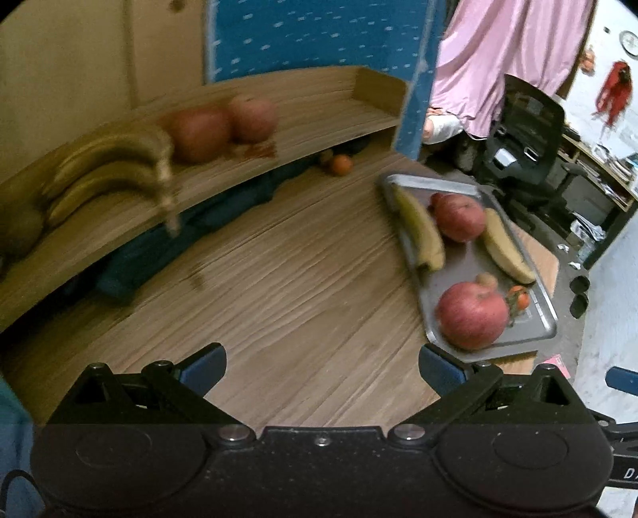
What's the range from the camera to the spot at (197,214)? In millimetres, please. Reply in plain English.
The camera's distance to the spot at (197,214) comes out to 285 millimeters.
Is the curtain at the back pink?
Yes, it is pink.
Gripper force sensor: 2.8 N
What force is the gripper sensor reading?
2.8 N
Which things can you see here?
Bananas, round reddish fruits, metal tray, wooden shelf, office chair, pink curtain, gripper
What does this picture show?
A robot gripper is above a wooden table that has fruit on a metal tray and more fruit on a wooden shelf, with an office chair and pink curtain in the background.
